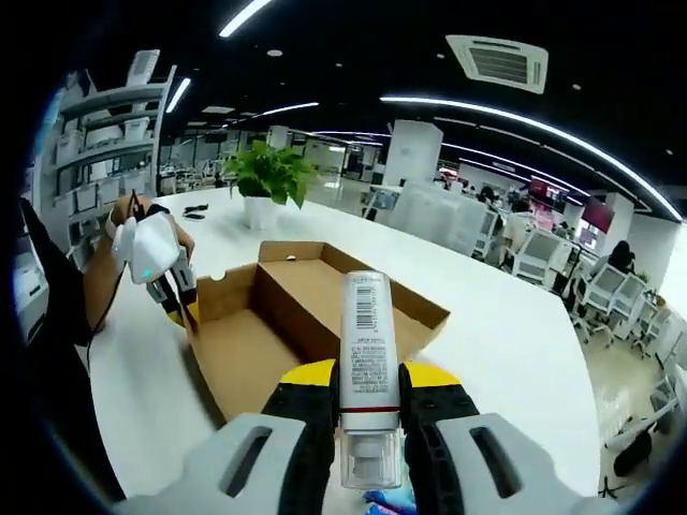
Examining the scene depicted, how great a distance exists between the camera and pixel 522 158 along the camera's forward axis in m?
4.089

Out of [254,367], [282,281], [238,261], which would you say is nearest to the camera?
[254,367]

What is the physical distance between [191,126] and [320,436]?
737.3 centimetres

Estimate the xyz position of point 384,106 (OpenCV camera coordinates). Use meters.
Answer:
(0.599, -3.557, 4.247)

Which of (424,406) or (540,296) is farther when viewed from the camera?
(540,296)

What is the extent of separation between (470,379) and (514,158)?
19.720ft

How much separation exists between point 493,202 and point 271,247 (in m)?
2.828

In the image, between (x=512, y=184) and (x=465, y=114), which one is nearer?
(x=465, y=114)

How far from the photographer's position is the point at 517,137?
11.512 feet

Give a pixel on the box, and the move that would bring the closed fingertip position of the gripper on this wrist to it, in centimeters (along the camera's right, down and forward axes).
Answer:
(311, 312), offset (-7.2, 1.0, 15.8)

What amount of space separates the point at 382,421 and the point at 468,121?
5576mm

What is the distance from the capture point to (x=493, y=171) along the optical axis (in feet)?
14.822

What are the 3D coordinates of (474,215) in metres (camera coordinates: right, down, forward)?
(0.547, -0.223, 0.948)

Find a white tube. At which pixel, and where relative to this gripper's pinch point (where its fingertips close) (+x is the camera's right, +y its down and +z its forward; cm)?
[364, 354], offset (-0.8, -1.1, -2.4)

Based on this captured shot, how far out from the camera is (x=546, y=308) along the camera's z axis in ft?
1.871

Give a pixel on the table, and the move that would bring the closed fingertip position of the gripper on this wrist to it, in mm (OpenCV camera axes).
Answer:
[515,354], offset (326, 142, 242)

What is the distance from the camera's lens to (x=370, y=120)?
187.79 inches

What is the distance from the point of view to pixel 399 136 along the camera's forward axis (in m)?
5.038

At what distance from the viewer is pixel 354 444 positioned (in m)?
0.076

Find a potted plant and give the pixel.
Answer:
(262, 177)

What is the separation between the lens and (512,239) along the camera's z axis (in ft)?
7.056
